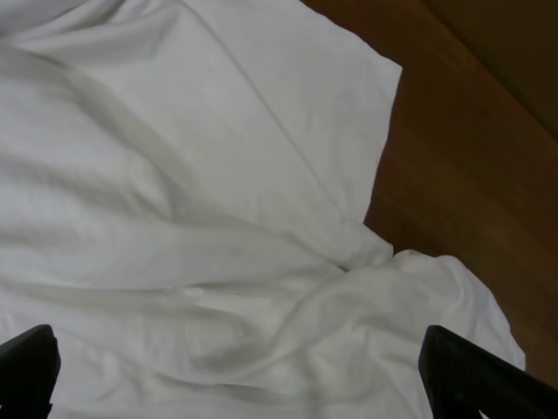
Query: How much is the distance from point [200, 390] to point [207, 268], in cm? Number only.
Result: 8.6
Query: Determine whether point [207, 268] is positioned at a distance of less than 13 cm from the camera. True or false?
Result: False
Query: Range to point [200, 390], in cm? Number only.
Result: 26.2
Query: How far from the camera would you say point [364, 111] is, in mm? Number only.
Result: 359
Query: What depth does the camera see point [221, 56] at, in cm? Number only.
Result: 29.1
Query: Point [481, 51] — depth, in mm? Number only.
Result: 441
